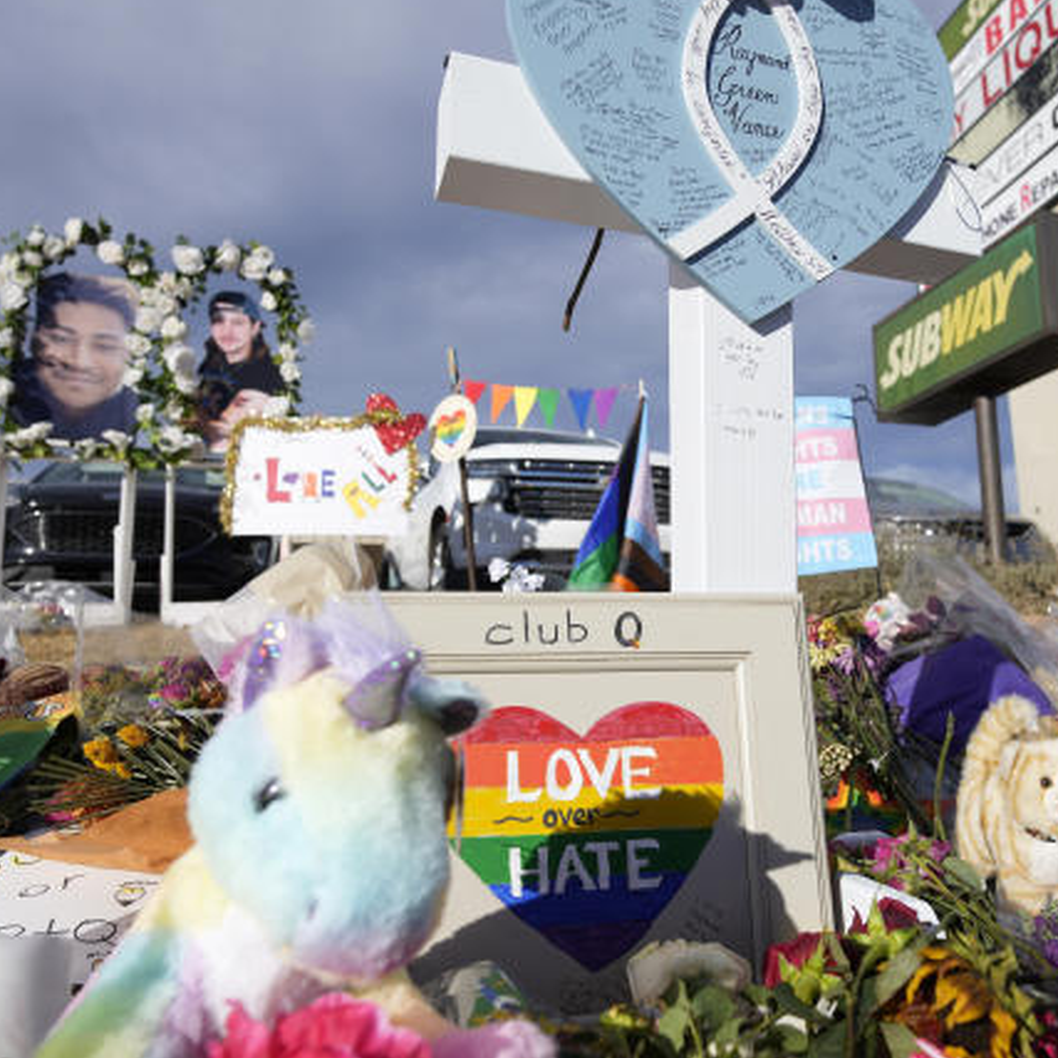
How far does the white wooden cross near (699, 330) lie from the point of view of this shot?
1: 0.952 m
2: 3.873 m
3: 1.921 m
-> 1
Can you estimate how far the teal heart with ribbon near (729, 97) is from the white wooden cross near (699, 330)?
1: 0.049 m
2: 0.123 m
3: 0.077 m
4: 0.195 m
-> 4
